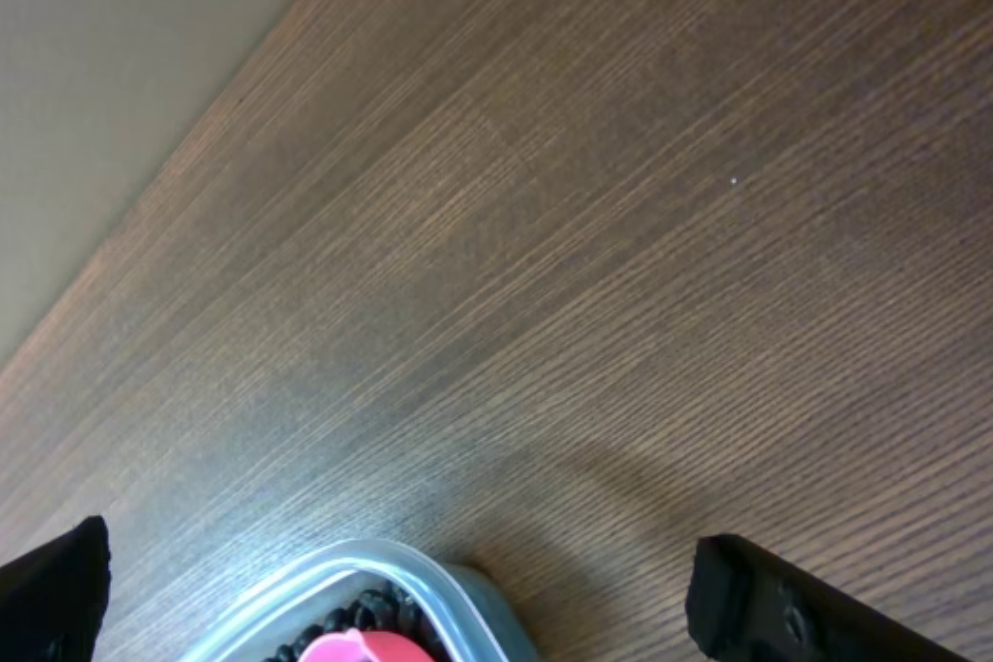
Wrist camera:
- Report the pink plastic measuring scoop's offset above or below the gripper's aim line in the gripper's frame.
- For the arm to point straight at the pink plastic measuring scoop, its up/down shift in the gripper's own frame is 12.5 centimeters down.
- Work out how far left or right the pink plastic measuring scoop is from the claw.
- I need to move sideways to line up with the pink plastic measuring scoop, and the move is 2.7 centimeters left.
- Teleop check — nudging the hand 12 centimeters forward, would it still be short of the pink plastic measuring scoop?
- No.
